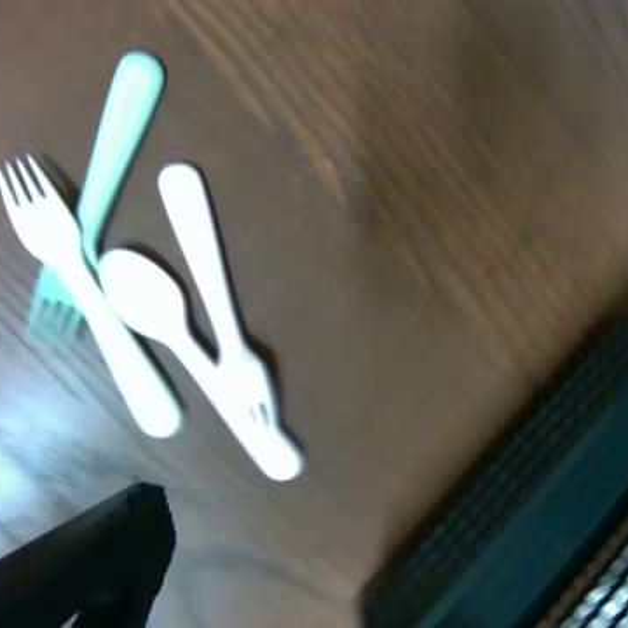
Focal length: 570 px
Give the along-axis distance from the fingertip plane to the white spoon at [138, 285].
8.0 inches
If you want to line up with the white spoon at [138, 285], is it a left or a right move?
left
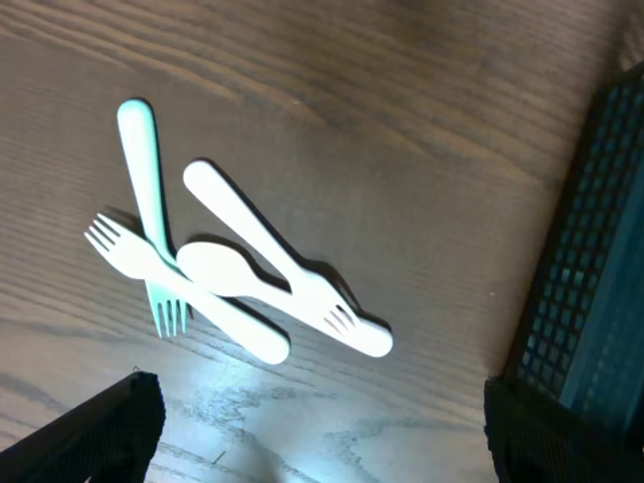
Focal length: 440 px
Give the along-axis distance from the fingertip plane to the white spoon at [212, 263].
7.4 inches
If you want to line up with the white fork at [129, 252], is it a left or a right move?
left
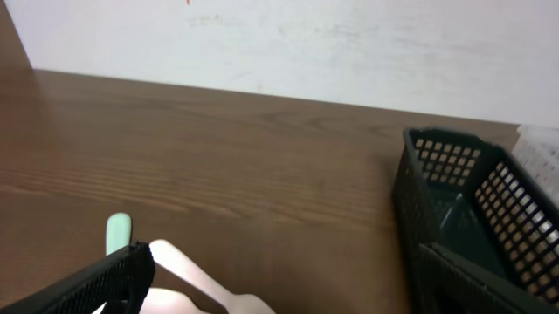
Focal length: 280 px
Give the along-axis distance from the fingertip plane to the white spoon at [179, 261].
5.0 inches
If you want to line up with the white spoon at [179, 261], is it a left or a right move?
left
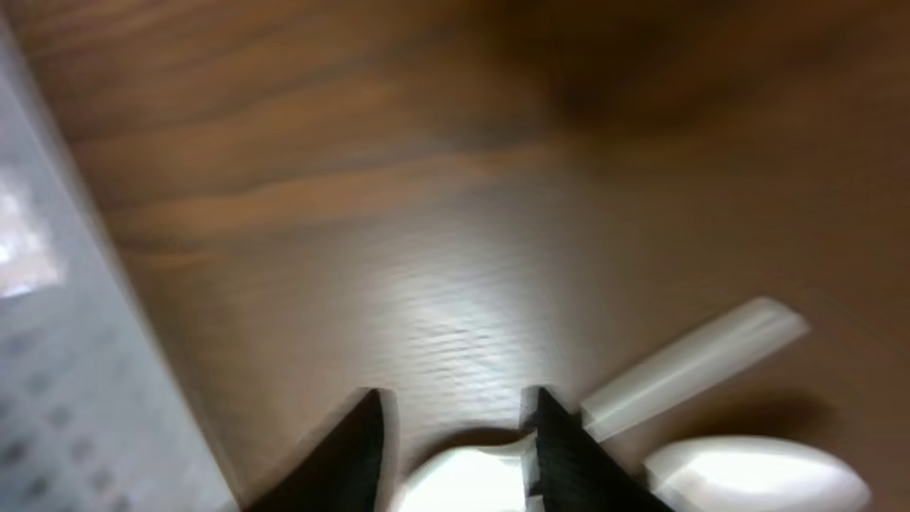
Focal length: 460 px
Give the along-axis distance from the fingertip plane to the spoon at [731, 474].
2.1 inches
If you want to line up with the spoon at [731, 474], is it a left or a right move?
right
